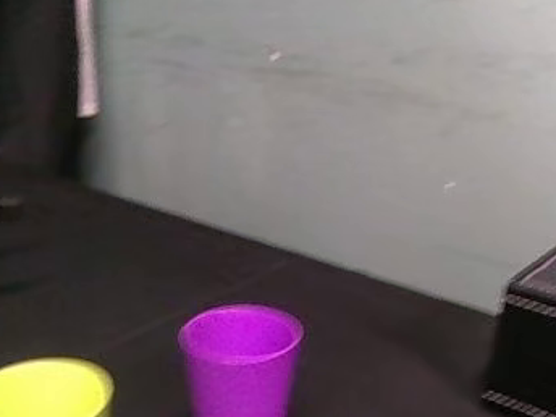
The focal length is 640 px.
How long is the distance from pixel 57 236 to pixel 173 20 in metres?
0.556

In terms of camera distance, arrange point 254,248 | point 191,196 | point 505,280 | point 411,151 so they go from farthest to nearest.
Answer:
point 191,196
point 411,151
point 505,280
point 254,248

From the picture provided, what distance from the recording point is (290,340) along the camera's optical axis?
353mm

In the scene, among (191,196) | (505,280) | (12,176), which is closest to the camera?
(505,280)

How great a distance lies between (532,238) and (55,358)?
23.07 inches

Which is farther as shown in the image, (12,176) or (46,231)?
(12,176)

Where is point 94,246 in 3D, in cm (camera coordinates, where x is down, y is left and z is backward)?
(4.2, 19.5, -69.2)

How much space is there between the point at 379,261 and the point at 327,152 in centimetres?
18.1

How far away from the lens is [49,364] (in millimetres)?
307

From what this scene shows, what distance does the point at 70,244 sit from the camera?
2.277 ft

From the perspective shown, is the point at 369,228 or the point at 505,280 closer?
the point at 505,280

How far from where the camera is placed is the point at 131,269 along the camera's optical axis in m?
0.637

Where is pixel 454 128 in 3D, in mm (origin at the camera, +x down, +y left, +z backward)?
(-103, -231, -834)

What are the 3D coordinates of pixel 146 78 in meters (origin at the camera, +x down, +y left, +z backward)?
(-0.234, 0.239, -1.217)

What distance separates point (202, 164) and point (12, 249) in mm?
526

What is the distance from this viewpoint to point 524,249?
79.7cm

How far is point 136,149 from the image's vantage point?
1277 millimetres

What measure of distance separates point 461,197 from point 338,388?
47.4cm

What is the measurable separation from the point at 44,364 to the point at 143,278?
0.309 m

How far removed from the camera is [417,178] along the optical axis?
2.896 ft

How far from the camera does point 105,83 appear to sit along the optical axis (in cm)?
130.0

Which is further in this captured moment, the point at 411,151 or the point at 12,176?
the point at 12,176

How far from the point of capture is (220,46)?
108.2 centimetres
